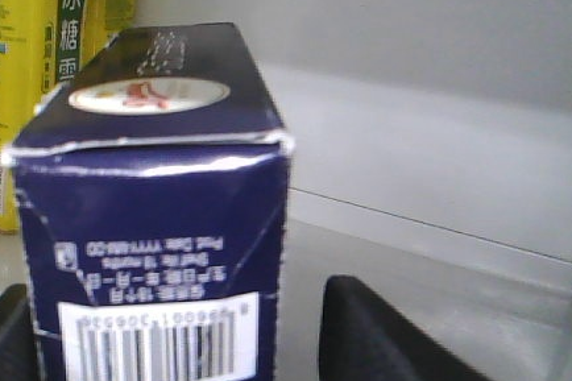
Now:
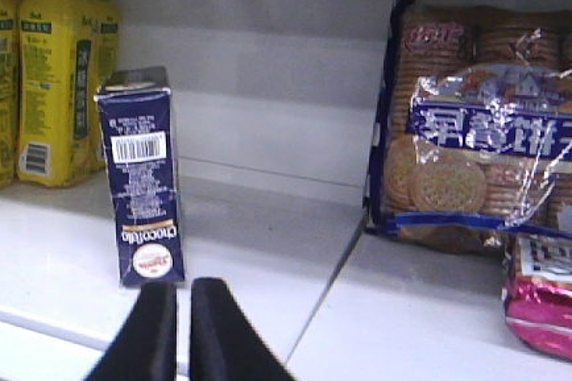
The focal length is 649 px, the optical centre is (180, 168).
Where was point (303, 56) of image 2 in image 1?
[489, 8]
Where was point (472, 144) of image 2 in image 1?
out of view
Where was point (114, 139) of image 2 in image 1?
[68, 312]
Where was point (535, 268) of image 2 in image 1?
out of view
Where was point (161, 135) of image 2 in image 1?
[245, 304]
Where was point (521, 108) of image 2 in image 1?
out of view
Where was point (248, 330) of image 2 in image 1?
on the gripper
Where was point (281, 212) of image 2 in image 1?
[434, 311]
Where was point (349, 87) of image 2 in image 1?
out of view
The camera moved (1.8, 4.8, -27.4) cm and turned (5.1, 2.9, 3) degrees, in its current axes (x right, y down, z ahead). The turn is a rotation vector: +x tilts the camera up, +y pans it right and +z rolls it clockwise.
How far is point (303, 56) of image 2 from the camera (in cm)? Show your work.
Same point in image 1: (489, 8)
Lens distortion: small
Without the rotation = (489, 8) rotated by (-5.1, -2.9, -3) degrees = (438, 57)
Disparity in x = 438 - 303 = 135 px
Pixels from centre = 438 - 180 = 258 px
Depth = (focal length * move right - pixels from centre * move ahead) / disparity = (649 * 1.8 - 258 * (-27.4)) / 135 = (1168.2 - (-7069.2)) / 135 = 8237.4 / 135 = 61.0 cm
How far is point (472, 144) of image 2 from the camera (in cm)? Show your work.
Same point in image 1: out of view, so can't triangulate
Estimated depth ~ 47.3 cm
